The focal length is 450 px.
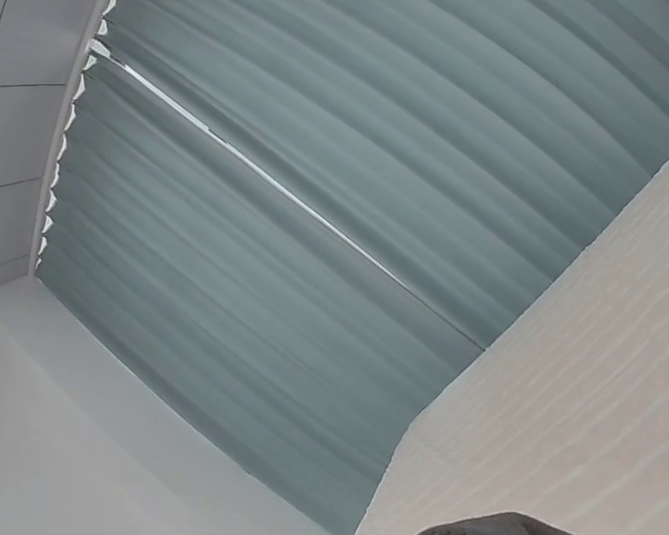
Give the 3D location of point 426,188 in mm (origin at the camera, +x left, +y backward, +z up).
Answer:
(-360, -1768, 321)

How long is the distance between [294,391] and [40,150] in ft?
6.772

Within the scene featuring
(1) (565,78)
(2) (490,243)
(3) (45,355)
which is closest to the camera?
(1) (565,78)

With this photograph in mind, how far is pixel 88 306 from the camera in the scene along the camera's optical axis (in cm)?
282.3

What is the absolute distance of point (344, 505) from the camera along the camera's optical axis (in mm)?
2388

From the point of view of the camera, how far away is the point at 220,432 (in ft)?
8.628

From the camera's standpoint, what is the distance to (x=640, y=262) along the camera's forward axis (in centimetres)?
81.0

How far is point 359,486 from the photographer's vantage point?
230.4 centimetres

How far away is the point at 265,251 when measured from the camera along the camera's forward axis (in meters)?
2.143

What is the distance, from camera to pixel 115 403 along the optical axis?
256.9 cm

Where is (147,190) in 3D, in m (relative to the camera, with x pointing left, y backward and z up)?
(0.990, -2.346, 0.420)

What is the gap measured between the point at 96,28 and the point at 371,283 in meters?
2.024

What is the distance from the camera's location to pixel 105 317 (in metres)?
2.777

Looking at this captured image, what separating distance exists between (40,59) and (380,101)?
1782mm

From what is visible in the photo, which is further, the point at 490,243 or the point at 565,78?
the point at 490,243

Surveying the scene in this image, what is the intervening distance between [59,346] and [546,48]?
121.07 inches

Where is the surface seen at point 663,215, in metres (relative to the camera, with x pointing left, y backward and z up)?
(-0.741, -0.861, 0.145)

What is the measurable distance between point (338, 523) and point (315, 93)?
7.726ft

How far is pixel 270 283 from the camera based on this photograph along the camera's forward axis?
2.183 m

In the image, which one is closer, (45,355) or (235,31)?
(235,31)

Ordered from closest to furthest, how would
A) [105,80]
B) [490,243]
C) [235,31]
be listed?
[490,243] → [235,31] → [105,80]

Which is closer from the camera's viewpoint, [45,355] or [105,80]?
[105,80]

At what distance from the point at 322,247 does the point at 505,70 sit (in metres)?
1.049
